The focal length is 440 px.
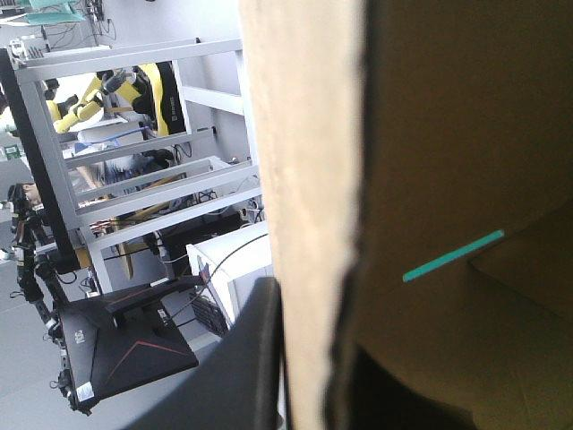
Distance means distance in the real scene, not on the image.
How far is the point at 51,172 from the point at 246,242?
81.3cm

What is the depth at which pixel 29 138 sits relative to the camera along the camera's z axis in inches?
64.93

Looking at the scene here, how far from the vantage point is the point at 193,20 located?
9.074 feet

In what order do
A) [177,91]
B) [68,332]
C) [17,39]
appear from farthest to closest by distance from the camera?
[17,39] > [177,91] > [68,332]

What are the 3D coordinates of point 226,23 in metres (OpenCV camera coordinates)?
(-0.303, -0.907, 2.392)

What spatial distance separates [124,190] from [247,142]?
2.690 feet

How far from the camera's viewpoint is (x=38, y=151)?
5.483 feet

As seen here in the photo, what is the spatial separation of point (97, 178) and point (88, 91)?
0.67 meters

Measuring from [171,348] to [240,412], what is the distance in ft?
5.18

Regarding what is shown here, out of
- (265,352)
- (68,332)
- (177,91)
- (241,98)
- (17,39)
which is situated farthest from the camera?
(17,39)

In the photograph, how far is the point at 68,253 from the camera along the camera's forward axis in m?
1.81

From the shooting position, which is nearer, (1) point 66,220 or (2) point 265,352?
(2) point 265,352

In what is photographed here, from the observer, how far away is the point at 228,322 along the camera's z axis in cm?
166.9

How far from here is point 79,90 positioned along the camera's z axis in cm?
345.0

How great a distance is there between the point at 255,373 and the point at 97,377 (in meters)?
1.54

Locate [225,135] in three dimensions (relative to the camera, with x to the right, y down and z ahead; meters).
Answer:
(-0.381, -0.371, 2.892)

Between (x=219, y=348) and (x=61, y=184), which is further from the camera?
(x=61, y=184)

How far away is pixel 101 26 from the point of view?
16.589ft

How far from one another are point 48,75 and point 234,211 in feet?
3.64

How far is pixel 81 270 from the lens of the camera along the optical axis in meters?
1.96

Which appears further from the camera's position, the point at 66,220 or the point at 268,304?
the point at 66,220

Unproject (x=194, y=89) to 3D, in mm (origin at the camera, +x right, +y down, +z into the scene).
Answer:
(-590, -688, 2953)

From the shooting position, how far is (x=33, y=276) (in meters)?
1.81
